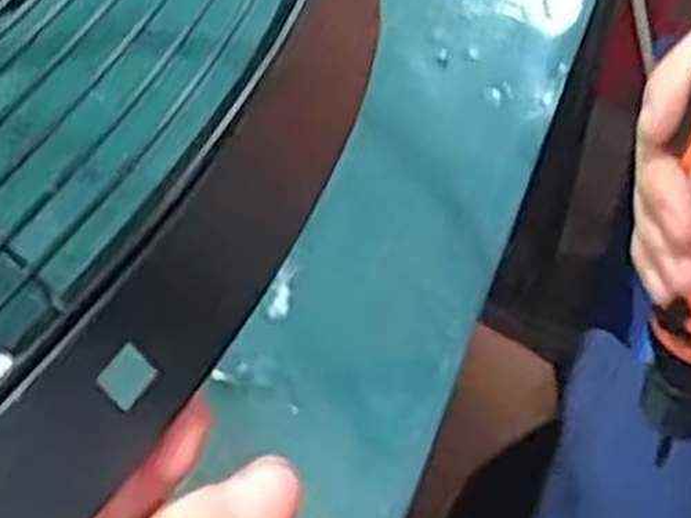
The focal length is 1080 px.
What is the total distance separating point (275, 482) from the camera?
20.2 centimetres

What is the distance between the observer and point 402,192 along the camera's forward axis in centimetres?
52.1

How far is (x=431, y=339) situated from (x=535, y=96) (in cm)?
14.0

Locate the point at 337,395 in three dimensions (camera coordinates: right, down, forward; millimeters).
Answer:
(-2, 58, 482)

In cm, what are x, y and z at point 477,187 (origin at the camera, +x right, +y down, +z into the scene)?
(6.4, -3.5, 51.8)

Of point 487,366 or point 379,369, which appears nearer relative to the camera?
point 379,369

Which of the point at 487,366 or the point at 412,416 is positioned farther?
the point at 487,366

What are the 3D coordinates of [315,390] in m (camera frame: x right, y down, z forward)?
(-0.012, 0.056, 0.482)

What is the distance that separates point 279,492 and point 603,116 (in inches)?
41.05

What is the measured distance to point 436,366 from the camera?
0.482m

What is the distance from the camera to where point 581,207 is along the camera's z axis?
1.237 meters

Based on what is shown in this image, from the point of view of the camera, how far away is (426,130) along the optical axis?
0.539 metres

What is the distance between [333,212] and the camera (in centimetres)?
51.3

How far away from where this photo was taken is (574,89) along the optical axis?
1.143 meters

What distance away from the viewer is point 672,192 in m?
0.340

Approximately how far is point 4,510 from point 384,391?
251mm

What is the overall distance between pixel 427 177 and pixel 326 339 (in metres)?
0.095

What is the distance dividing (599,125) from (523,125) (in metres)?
0.695

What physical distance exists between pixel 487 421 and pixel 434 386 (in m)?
0.248

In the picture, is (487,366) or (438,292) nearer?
(438,292)

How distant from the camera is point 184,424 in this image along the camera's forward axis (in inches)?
8.66
